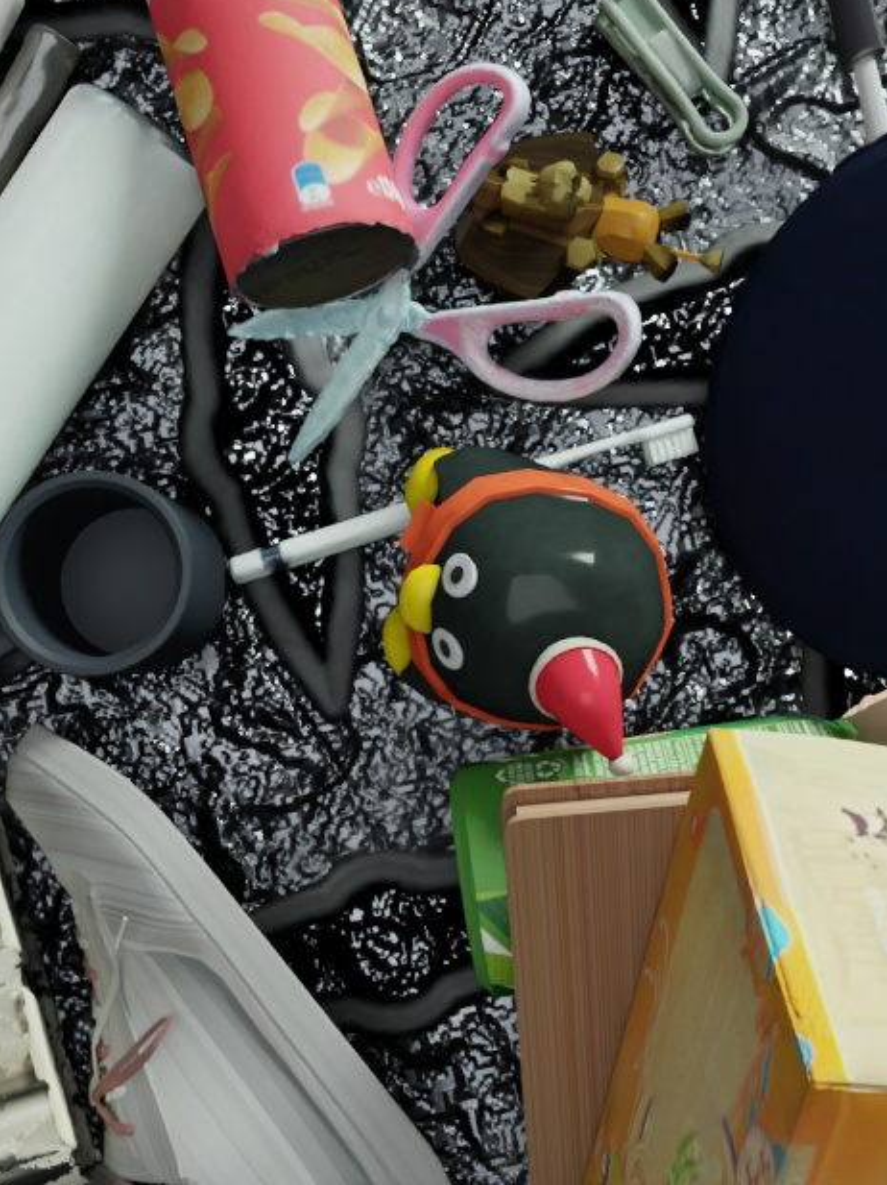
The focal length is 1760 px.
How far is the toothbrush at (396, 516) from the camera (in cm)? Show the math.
Edge pixels: (227, 566), (693, 433)
Actual span across the line of sight: about 18.5 cm
Span in the image = sqrt((693 - 227)^2 + (566 - 433)^2) = 485 px
Distance from the camera = focal length * actual span / span in the image = 1760 * 18.5 / 485 = 67.1 cm
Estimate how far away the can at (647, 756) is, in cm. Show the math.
Edge pixels: (482, 988), (846, 720)
Actual span across the line of sight: about 16.1 cm
Span in the image = sqrt((846 - 482)^2 + (988 - 720)^2) = 452 px
Distance from the camera = focal length * actual span / span in the image = 1760 * 16.1 / 452 = 62.7 cm
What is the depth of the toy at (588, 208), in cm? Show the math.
Edge pixels: (454, 240), (689, 208)
Actual span across the line of sight: about 8.8 cm
Span in the image = sqrt((689 - 454)^2 + (240 - 208)^2) = 237 px
Distance from the camera = focal length * actual span / span in the image = 1760 * 8.8 / 237 = 65.4 cm
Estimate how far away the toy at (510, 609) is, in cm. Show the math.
Edge pixels: (400, 538), (672, 628)
Actual span across the line of sight: about 10.1 cm
Span in the image = sqrt((672 - 400)^2 + (628 - 538)^2) = 287 px
Distance from the camera = focal length * actual span / span in the image = 1760 * 10.1 / 287 = 61.9 cm
